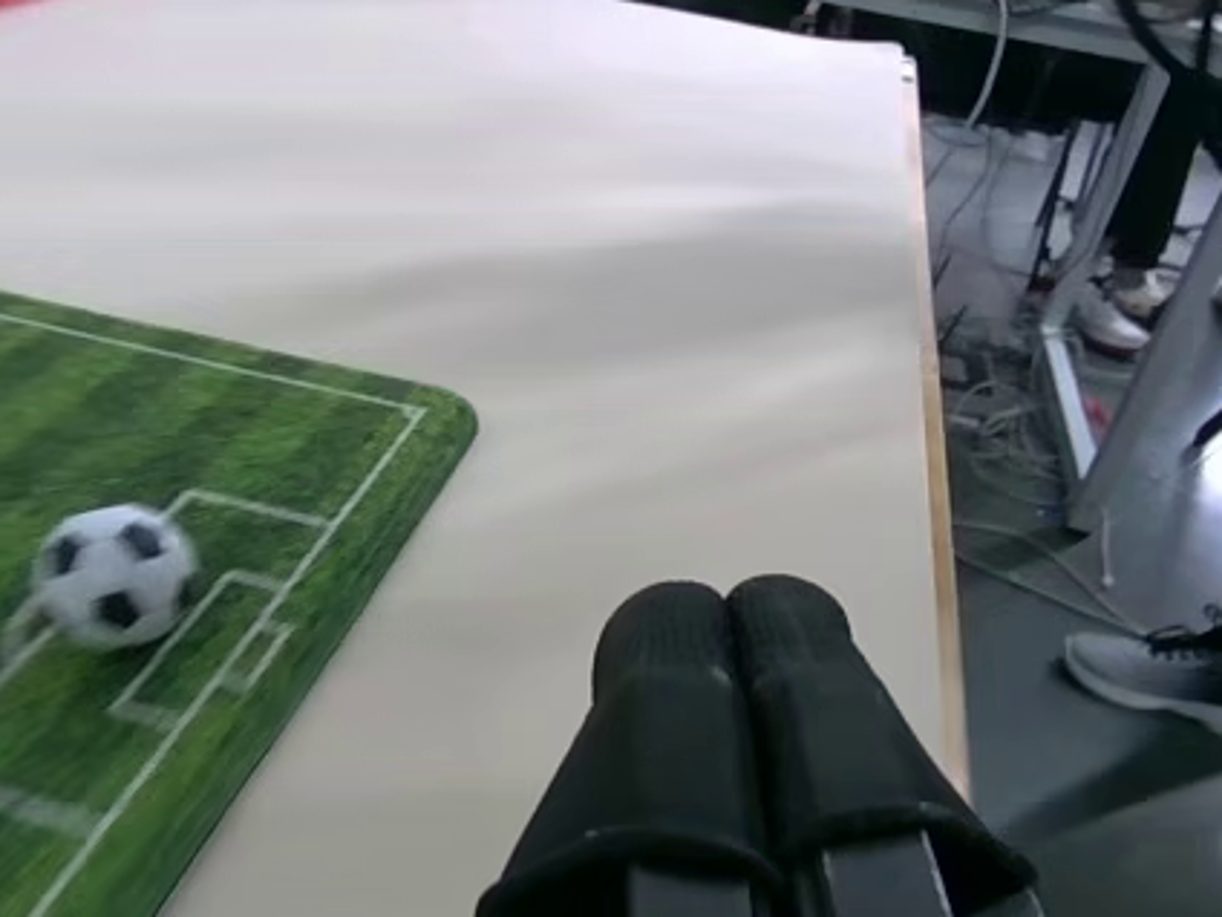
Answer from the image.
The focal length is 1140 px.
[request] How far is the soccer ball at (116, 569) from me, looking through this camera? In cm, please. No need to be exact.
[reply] 17
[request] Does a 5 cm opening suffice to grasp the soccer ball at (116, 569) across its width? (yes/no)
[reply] Yes.
